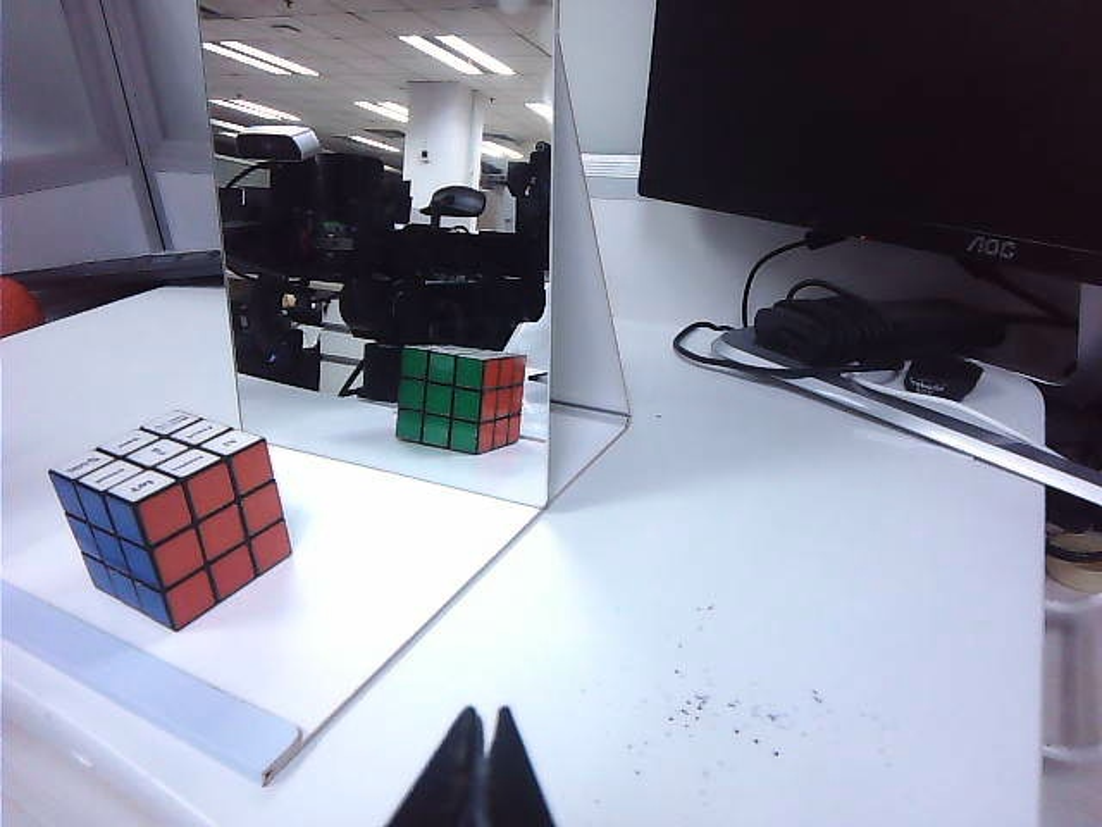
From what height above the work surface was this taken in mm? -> 197 mm
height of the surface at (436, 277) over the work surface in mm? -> 98 mm
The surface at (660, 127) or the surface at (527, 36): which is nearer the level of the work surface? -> The surface at (660, 127)
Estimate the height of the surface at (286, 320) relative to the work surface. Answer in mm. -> 72 mm
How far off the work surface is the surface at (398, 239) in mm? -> 116 mm
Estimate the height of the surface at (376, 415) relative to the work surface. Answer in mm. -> 21 mm
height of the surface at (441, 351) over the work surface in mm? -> 62 mm
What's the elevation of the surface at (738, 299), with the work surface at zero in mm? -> 0 mm
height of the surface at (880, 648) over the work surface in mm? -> 0 mm
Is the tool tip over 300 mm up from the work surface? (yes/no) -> No
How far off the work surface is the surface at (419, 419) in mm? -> 23 mm
